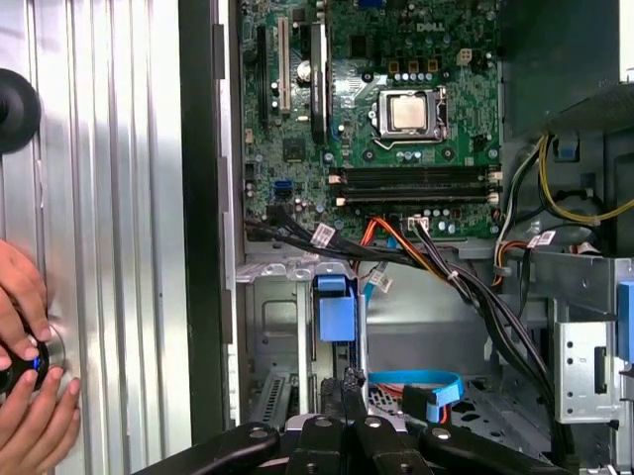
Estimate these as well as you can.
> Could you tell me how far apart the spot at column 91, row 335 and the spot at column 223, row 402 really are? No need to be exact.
25 cm
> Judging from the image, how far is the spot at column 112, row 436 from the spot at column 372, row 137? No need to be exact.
40 cm
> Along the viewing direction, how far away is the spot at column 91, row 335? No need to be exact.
40 cm
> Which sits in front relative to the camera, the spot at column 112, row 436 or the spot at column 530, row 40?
the spot at column 530, row 40
